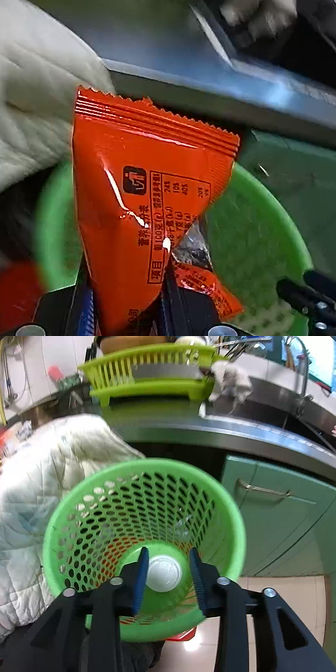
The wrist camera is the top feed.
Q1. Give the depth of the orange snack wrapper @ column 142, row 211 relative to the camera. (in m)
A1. Somewhere near 0.096 metres.

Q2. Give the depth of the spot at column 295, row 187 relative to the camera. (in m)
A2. Somewhere near 0.574 metres.

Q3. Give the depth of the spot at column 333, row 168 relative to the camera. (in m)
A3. Somewhere near 0.561 metres.

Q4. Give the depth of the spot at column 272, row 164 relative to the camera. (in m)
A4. Somewhere near 0.513 metres.

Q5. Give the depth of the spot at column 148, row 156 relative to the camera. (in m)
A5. Somewhere near 0.100 metres.

